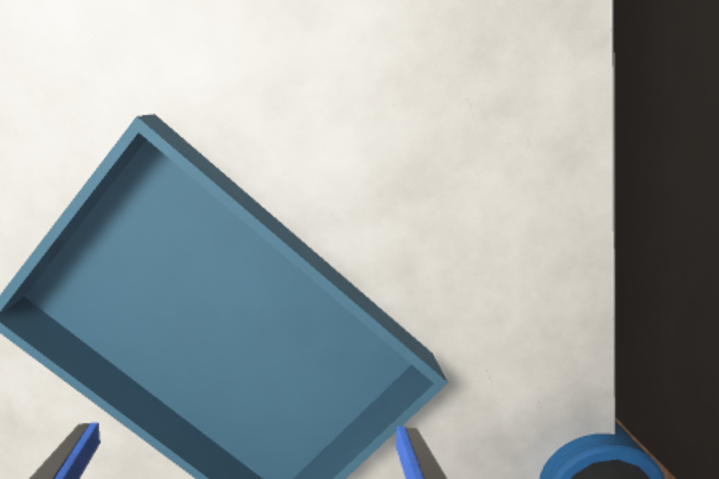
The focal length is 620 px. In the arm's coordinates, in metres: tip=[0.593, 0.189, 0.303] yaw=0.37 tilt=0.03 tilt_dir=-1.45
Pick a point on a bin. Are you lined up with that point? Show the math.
Bin: pixel (213, 331)
Spot straight below the gripper: (280, 207)
Gap right in the picture ≈ -0.050 m
Gap up in the picture ≈ -0.094 m
Picture right, in the arm's axes = (cos(yaw), sin(yaw)) = (cos(0.37), sin(0.37)) = (0.932, 0.362)
Picture up, in the arm's axes = (-sin(yaw), cos(yaw)) = (-0.362, 0.932)
Move = gap right · picture right + gap up · picture up = -0.050 · (0.932, 0.362) + (-0.094) · (-0.362, 0.932) = (-0.013, -0.106) m
Target = tip + move = (0.593, 0.189) + (-0.013, -0.106) = (0.580, 0.083) m
Distance to move = √((-0.013)² + (-0.106)²) = 0.107 m
Lined up (within 0.02 m)? 0.107 ≥ 0.02, so no
